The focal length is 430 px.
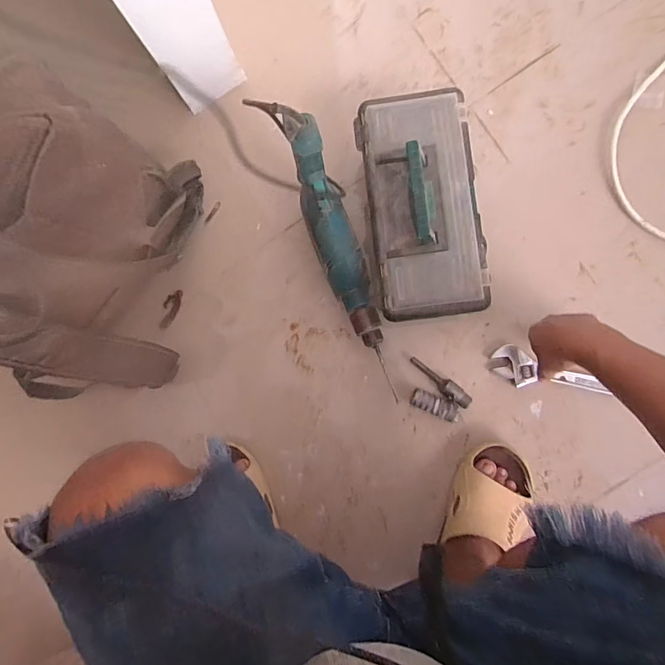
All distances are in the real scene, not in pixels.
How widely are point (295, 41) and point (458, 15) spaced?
253 mm

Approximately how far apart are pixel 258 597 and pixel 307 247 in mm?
476

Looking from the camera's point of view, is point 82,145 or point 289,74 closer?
point 82,145

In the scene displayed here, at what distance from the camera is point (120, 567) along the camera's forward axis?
277 millimetres

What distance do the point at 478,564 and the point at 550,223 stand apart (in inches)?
19.22

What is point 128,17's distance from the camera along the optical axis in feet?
1.639

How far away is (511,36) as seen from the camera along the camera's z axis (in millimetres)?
649

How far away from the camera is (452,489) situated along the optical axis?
0.626 m

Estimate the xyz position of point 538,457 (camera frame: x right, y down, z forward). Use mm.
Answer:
(309, 188, 652)

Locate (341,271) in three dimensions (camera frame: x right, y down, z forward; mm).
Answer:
(12, -85, 601)

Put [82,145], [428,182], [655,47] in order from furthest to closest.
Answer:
1. [655,47]
2. [428,182]
3. [82,145]

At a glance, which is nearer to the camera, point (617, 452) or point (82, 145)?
point (82, 145)

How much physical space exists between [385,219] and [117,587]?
0.474m

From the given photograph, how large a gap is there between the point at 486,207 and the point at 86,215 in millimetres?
536

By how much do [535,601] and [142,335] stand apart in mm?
605

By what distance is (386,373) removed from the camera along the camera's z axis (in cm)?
63.5

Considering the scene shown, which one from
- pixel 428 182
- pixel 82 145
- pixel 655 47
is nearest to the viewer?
pixel 82 145

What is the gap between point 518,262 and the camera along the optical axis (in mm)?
649

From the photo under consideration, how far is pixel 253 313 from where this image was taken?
67.8 cm

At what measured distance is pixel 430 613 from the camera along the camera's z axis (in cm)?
39.6

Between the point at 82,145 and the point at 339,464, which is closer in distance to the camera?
the point at 82,145

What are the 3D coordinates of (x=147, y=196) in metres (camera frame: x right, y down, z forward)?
(-0.245, -0.180, 0.575)

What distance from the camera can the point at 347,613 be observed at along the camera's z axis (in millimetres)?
421
